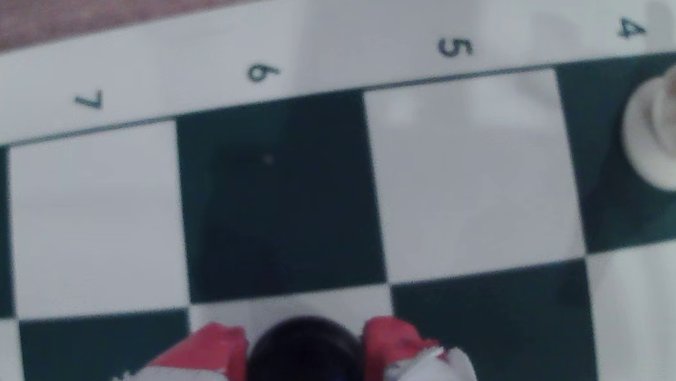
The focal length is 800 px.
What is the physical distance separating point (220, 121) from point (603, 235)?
0.077 meters

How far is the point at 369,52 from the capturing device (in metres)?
0.153

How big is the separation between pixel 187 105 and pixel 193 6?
22 millimetres

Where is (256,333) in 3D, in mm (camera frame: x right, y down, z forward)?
(-15, 26, 144)

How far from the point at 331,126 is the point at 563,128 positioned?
1.76 inches

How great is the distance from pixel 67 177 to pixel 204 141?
0.030m

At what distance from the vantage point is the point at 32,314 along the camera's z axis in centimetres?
14.9

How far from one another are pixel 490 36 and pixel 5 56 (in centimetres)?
10.4

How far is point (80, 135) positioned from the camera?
0.509 feet

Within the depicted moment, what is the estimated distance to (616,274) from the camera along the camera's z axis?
0.140 metres

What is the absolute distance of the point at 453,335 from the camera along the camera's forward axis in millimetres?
141

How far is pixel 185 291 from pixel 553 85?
81mm

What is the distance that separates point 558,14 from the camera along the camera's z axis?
0.495 feet

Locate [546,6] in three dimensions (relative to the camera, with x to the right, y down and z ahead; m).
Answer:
(0.043, -0.037, 0.151)

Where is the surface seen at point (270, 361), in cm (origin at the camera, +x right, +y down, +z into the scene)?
(-1.0, 2.5, 11.3)

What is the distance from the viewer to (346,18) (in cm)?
15.5

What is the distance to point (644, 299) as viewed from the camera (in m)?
0.139

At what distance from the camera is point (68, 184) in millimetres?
153
